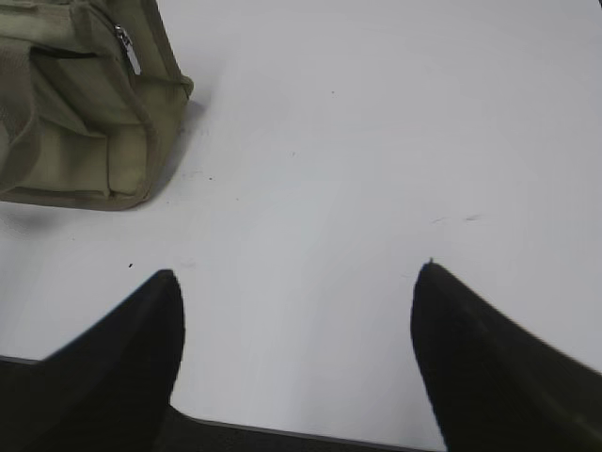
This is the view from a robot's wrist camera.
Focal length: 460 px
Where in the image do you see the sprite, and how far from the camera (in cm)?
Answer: I can't spot any sprite.
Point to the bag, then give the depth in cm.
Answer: x=85, y=141, 39.1 centimeters
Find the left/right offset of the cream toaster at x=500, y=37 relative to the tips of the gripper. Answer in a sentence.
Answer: There isn't a cream toaster in this view.
